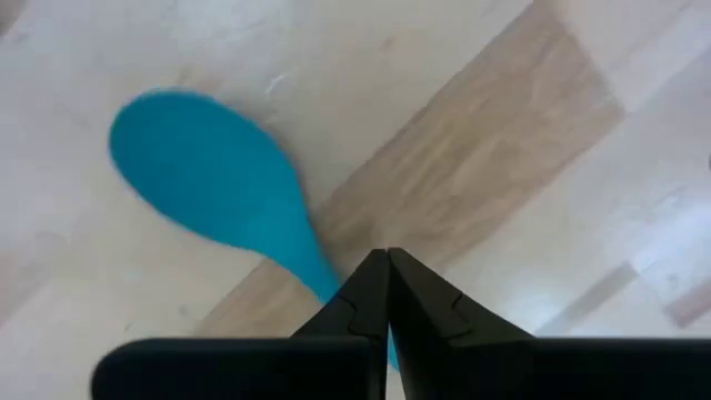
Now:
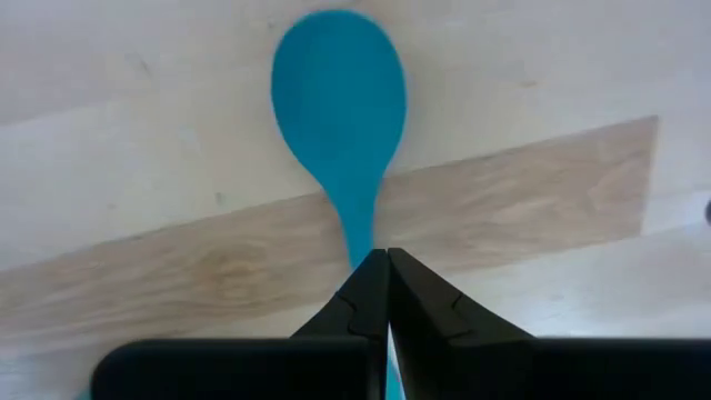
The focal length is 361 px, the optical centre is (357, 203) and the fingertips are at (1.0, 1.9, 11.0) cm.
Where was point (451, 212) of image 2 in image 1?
[401, 208]
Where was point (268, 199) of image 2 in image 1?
[225, 289]
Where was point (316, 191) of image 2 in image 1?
[260, 260]
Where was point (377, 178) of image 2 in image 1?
[303, 220]
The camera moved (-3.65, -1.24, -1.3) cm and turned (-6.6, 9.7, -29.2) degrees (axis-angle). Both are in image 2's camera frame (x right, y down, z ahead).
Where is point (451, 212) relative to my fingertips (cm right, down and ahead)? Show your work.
In image 1: (401, 208)
Lens distortion: small
Corrected for the turn = (401, 208) rotated by (6.6, -9.7, 29.2) degrees = (345, 174)
Shift in x = 345 - 451 = -106 px
Pixels from centre = 345 - 357 = -12 px
Depth = (focal length * move right - pixels from centre * move ahead) / shift = (361 * (-3.65) - (-12) * (-1.3)) / (-106) = (-1317.65 - 15.6) / (-106) = -1333.25 / (-106) = 12.6 cm
Right of the camera = (x - centre x) * depth / focal length = (451 - 357) * 12.6 / 361 = 3.3 cm
Down from the camera = (y - centre y) * depth / focal length = (212 - 203) * 12.6 / 361 = 0.3 cm
From the fingertips = (right, down, depth) - fingertips = (3.3, 0.3, 12.6) - (1.0, 1.9, 11.0) = (2.3, -1.6, 1.6) cm
Is that point where the fingertips would close? no
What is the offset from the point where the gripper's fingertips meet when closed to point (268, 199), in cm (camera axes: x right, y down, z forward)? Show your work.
In image 1: (225, 289)
Lens distortion: small
Corrected for the turn = (225, 289) rotated by (6.6, -9.7, 29.2) degrees = (137, 157)
Shift in x = 137 - 268 = -131 px
Pixels from centre = 137 - 357 = -220 px
Depth = (focal length * move right - pixels from centre * move ahead) / shift = (361 * (-3.65) - (-220) * (-1.3)) / (-131) = (-1317.65 - 286) / (-131) = -1603.65 / (-131) = 12.2 cm
Right of the camera = (x - centre x) * depth / focal length = (268 - 357) * 12.2 / 361 = -3.0 cm
Down from the camera = (y - centre y) * depth / focal length = (199 - 203) * 12.2 / 361 = -0.1 cm
From the fingertips = (right, down, depth) - fingertips = (-3.0, -0.1, 12.2) - (1.0, 1.9, 11.0) = (-4.0, -2.0, 1.2) cm
Is that point where the fingertips would close? no
